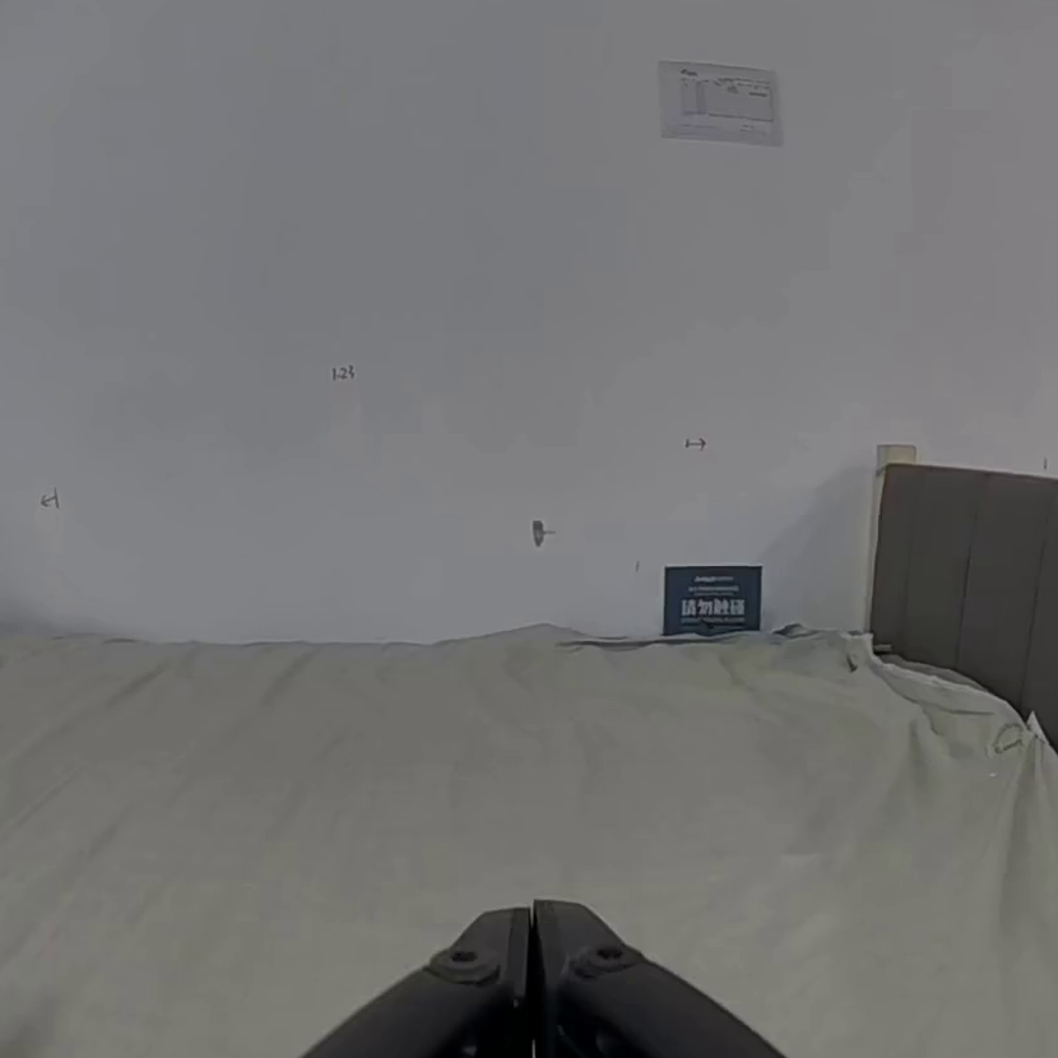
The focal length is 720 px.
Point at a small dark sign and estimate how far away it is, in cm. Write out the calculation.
Pixel: (701, 599)
Endpoints: (664, 601), (760, 601)
Size in pixels = 760 - 664 = 96 px
Physical size ≈ 17.6 cm
Distance from the camera = focal length · physical size / size in pixels = 720 · 17.6 / 96 = 132.0 cm
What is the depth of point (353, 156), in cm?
110.0
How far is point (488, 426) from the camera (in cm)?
120.5
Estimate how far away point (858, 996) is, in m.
0.379
